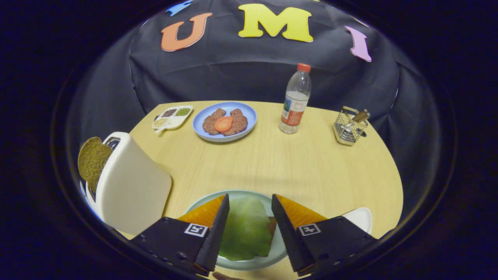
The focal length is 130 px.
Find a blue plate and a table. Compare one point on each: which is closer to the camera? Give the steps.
Blue plate: pixel (249, 116), depth ≈ 41.5 cm
Table: pixel (291, 163), depth ≈ 29.6 cm
Compare the depths: 29.6 < 41.5
Closer: table
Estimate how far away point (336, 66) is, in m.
0.410
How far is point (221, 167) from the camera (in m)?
0.283
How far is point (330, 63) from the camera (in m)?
0.412
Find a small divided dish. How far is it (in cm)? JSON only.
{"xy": [172, 116], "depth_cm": 41.1}
